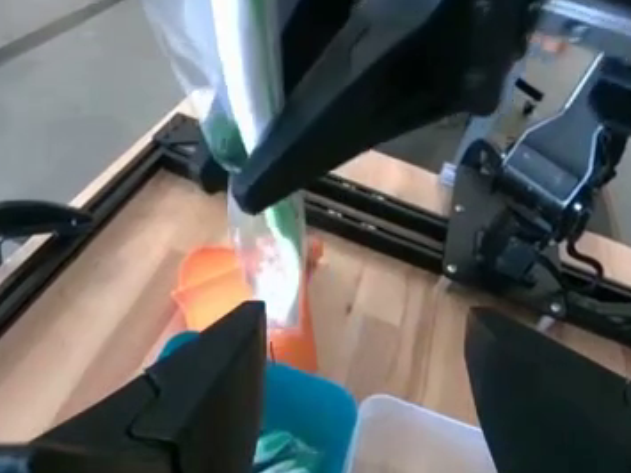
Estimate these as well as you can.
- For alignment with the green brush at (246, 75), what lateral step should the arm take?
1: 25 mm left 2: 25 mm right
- 1
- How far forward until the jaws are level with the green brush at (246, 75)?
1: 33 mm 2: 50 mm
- 1
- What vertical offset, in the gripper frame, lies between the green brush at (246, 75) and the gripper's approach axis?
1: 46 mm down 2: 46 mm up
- 2
